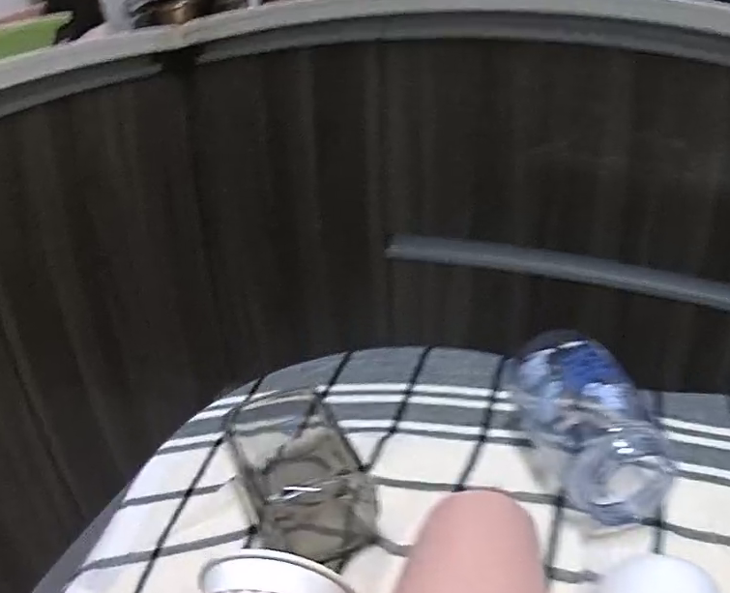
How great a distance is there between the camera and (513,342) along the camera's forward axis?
900 mm

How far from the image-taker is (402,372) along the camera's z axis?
0.465 m

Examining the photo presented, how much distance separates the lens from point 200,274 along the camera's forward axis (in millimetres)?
1119

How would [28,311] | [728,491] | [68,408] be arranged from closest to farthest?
1. [728,491]
2. [28,311]
3. [68,408]

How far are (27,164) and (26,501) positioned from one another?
1.570ft

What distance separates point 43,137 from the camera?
0.752 m

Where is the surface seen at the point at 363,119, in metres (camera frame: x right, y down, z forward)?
(-0.012, -0.267, 0.873)

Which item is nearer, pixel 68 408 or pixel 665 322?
pixel 665 322

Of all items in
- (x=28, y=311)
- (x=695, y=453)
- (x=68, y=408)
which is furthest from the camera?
(x=68, y=408)

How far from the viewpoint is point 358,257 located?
3.190ft

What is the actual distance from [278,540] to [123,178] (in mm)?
790

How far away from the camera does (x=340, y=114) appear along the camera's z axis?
34.87 inches

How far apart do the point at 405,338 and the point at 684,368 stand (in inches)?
17.62

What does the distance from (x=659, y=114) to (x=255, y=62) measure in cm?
60.5

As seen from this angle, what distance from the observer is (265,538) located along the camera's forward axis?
28.3cm

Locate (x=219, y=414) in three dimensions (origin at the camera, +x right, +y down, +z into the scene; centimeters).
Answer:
(-11.2, 8.4, 43.9)

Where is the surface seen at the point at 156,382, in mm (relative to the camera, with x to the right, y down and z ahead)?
(-382, 134, 1034)

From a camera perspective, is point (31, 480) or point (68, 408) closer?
point (31, 480)

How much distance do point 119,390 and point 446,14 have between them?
0.759 m

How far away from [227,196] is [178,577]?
827mm

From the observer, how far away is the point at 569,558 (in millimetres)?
277

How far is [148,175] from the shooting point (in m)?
0.959

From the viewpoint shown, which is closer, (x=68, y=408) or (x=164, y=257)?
(x=68, y=408)
